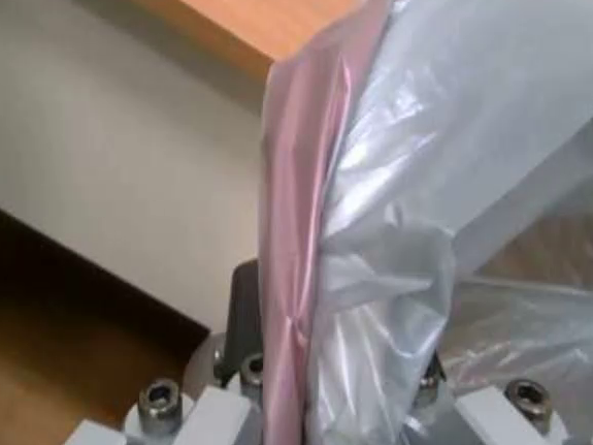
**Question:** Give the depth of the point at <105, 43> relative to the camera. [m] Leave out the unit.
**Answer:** 0.297

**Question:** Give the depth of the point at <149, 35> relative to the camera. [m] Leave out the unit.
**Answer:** 0.292

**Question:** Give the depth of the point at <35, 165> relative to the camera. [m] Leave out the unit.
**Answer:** 0.338

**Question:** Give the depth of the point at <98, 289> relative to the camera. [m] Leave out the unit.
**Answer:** 0.639

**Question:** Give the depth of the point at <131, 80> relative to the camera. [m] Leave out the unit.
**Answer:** 0.304

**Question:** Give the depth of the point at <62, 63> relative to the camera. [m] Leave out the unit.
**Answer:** 0.306

